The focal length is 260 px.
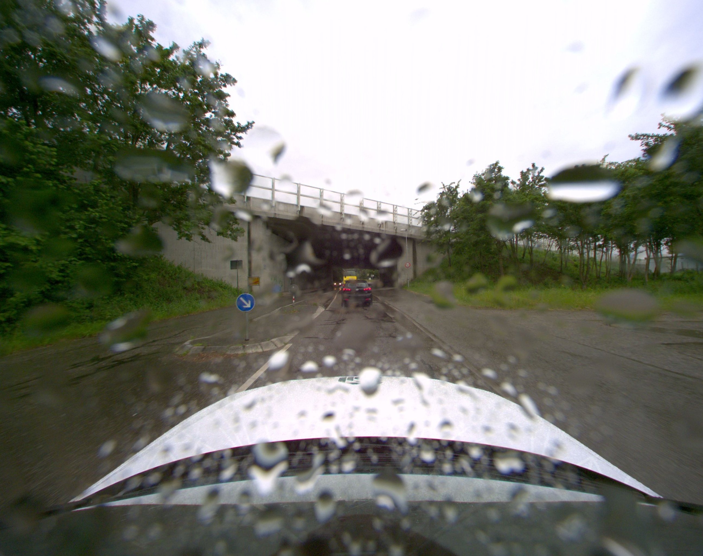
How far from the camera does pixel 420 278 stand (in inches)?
1268

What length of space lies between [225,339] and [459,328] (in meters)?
6.09

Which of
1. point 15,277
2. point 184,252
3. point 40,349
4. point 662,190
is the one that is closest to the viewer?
point 40,349

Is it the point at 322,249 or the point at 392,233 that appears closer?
the point at 392,233

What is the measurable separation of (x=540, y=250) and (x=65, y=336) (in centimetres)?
5916

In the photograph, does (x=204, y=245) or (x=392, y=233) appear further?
(x=392, y=233)

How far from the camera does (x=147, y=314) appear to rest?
33.9ft

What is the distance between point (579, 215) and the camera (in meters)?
20.2

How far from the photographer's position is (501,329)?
716 cm

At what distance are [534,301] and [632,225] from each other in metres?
6.79

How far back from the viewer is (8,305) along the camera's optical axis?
23.1ft

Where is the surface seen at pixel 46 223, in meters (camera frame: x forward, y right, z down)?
(8.33, -9.81, -1.66)

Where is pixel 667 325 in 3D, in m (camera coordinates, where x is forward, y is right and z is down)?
(7.06, 8.36, 1.30)

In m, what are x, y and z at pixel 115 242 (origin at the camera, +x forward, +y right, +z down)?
(9.67, -8.87, -1.24)

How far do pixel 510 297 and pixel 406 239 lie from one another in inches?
915

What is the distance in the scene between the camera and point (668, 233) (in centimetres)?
2841

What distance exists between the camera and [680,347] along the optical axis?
5.01 m

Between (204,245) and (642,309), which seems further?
(204,245)

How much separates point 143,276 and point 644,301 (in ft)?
68.7

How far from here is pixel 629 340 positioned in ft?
18.7

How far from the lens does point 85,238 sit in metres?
8.59

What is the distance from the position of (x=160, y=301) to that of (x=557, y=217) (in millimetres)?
24864

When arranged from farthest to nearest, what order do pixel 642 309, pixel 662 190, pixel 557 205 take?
pixel 557 205 → pixel 662 190 → pixel 642 309
